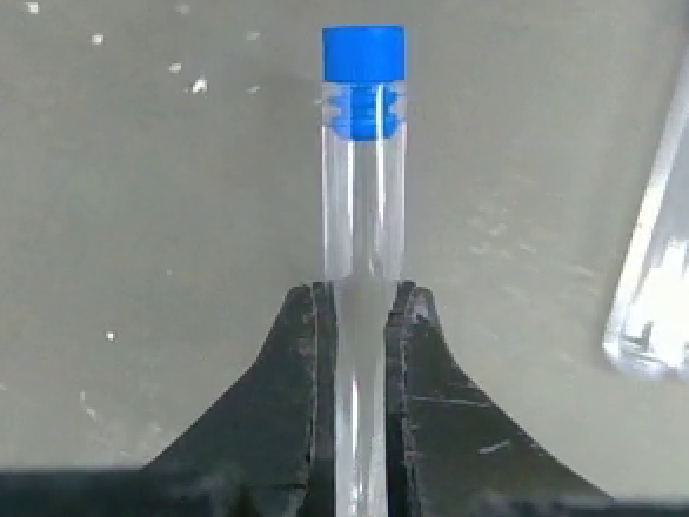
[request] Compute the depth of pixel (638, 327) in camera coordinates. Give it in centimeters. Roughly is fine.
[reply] Approximately 19 cm.
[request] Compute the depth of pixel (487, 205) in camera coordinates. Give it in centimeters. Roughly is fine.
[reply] Depth: 19 cm.
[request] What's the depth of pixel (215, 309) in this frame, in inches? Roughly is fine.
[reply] About 8 in.
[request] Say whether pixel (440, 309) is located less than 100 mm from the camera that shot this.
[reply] No
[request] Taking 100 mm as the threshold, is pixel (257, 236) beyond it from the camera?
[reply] Yes
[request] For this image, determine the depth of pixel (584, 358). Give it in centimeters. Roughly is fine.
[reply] That's 19 cm.
